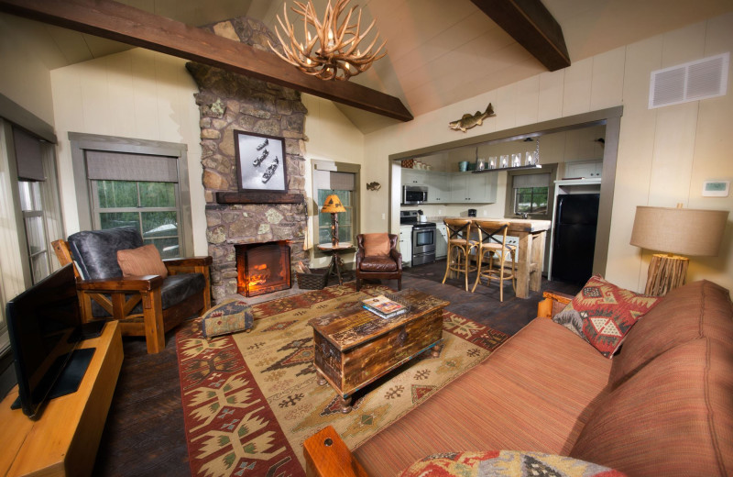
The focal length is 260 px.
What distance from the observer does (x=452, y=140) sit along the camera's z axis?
3.75 meters

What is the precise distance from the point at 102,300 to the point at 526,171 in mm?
6455

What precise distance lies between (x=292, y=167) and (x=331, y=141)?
1021 millimetres

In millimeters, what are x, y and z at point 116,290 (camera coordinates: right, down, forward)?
(-2095, 434, 2205)

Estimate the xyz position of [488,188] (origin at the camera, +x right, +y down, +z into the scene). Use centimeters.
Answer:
(263, -107, 565)

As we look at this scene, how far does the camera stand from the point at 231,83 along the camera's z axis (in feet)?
11.6

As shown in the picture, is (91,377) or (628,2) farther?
(628,2)

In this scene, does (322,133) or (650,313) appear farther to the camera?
(322,133)

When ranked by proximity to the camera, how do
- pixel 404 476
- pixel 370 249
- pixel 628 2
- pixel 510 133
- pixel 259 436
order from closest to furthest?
pixel 404 476
pixel 259 436
pixel 628 2
pixel 510 133
pixel 370 249

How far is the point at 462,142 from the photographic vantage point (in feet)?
11.9

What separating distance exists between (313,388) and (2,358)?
200cm

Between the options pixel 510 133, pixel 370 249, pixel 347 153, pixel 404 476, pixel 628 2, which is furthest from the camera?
pixel 347 153

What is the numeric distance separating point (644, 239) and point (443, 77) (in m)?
2.77

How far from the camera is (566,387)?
1.26 metres

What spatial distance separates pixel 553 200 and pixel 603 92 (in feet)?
7.99

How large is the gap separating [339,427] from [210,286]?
2.69 meters

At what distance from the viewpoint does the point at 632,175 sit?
2.36 metres

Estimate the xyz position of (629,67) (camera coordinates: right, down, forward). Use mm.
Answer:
(2308, -1497, 2303)

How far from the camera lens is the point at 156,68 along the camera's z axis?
3.21m

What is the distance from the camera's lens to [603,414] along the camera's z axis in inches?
32.7

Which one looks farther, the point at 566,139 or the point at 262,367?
the point at 566,139

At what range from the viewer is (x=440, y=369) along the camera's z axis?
6.77 feet

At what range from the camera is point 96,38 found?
2.61 meters
